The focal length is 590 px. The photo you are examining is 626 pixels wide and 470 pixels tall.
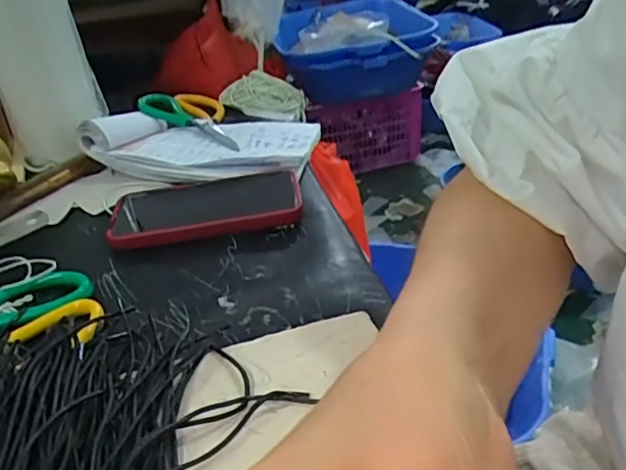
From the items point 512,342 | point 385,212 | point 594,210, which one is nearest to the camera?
point 512,342

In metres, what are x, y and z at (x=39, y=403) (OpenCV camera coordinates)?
(-0.137, 0.084, 0.292)

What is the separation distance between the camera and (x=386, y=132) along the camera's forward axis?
240.1 centimetres

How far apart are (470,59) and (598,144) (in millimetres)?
107

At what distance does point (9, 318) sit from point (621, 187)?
1.280ft

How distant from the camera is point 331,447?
0.516 feet

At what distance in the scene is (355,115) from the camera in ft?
7.617

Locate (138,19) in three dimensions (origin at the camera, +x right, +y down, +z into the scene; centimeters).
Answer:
(-60.8, -74.9, 204.5)

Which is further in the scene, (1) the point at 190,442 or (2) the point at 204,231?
(2) the point at 204,231

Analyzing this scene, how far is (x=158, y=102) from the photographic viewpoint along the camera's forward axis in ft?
2.374

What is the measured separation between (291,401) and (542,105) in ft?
0.633

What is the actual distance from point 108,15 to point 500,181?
1.939 m

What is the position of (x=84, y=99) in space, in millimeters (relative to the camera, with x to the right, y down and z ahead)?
(-263, -156, 674)

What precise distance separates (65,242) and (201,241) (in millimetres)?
125

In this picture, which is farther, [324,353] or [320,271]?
[320,271]

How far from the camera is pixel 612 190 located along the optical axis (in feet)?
0.885

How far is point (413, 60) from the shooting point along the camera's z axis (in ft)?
7.030

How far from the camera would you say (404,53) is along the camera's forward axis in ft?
6.882

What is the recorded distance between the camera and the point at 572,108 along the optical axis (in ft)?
0.914

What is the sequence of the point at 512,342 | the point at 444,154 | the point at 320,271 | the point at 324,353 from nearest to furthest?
the point at 512,342
the point at 324,353
the point at 320,271
the point at 444,154

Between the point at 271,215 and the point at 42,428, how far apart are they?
0.261 m

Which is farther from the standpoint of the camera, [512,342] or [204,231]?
[204,231]

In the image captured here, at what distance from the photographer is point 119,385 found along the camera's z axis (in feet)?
1.033
